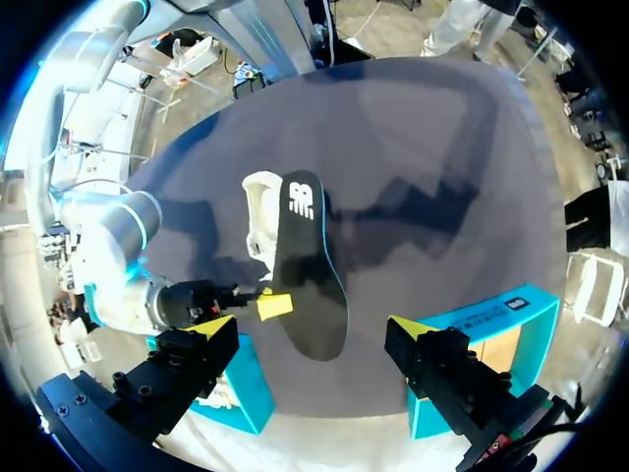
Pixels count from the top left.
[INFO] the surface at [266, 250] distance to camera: 35 cm
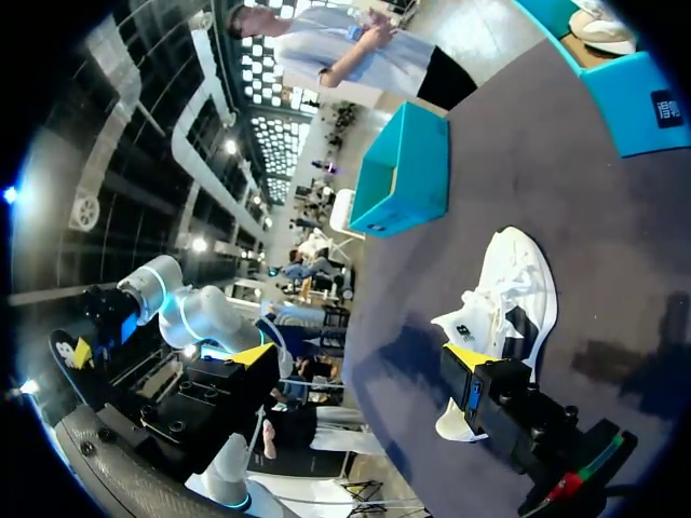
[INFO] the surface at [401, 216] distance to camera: 57 cm
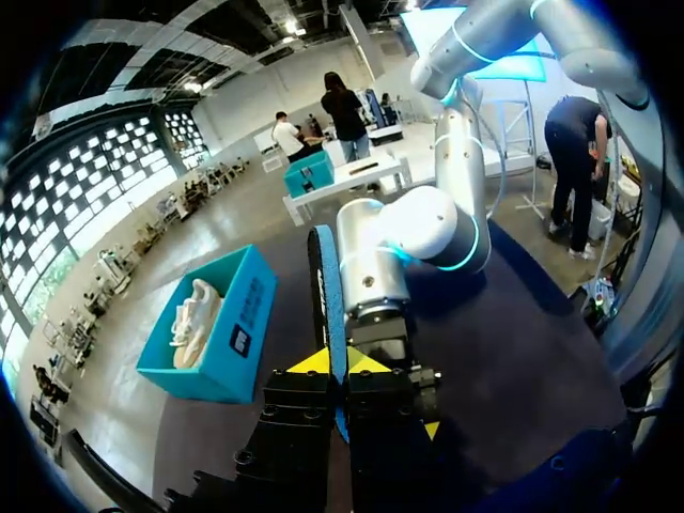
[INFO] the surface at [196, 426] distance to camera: 32 cm
